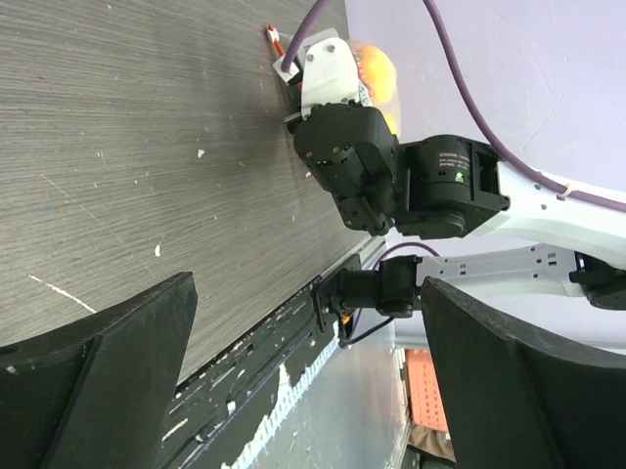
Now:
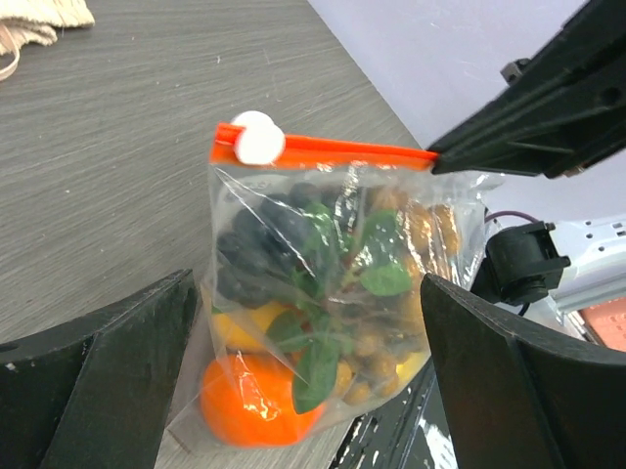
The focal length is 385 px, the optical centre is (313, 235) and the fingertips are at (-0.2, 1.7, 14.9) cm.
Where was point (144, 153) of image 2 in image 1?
[182, 22]
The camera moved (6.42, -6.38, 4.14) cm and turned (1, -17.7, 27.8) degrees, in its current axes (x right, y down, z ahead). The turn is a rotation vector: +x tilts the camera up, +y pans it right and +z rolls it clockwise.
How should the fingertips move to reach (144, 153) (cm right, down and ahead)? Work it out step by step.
Match in image 1: (182, 22)
Lens distortion: small
Corrected for the turn = (182, 22) rotated by (-1, 17.7, -27.8) degrees = (228, 99)
Parallax in x = 228 - 144 = 84 px
Pixels from centre = 228 - 313 = -85 px
Depth = (focal length · move right - pixels from centre · move ahead) / parallax = (385 · 6.42 - (-85) · 4.14) / 84 = (2471.7 - (-351.9)) / 84 = 2823.6 / 84 = 33.6 cm
Right of the camera ≈ -14.9 cm
Down from the camera ≈ -7.2 cm
Offset = (right, down, depth) - fingertips = (-14.9, -7.2, 33.6) - (-0.2, 1.7, 14.9) = (-14.7, -8.9, 18.7) cm
Would the fingertips close on that exact spot? no
